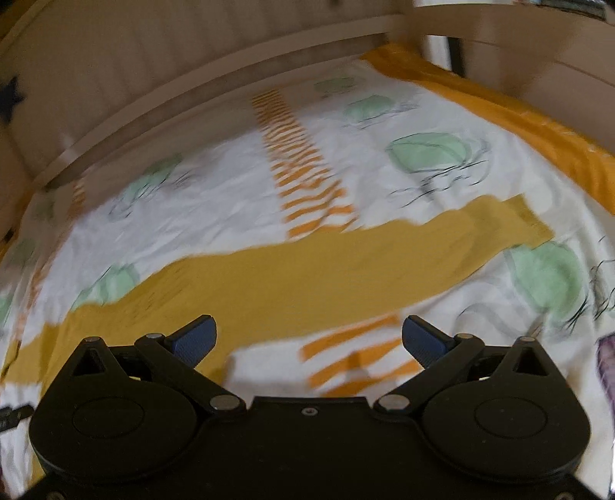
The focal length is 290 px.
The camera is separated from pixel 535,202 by 0.266 m.
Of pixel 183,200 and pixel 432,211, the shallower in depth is pixel 432,211.
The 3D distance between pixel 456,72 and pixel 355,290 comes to 0.769 m.
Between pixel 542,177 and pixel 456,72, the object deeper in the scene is pixel 456,72.
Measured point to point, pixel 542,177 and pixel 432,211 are 0.179 m apart.
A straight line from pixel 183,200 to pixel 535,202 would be 0.582 m long.
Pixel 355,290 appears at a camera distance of 0.270 m.
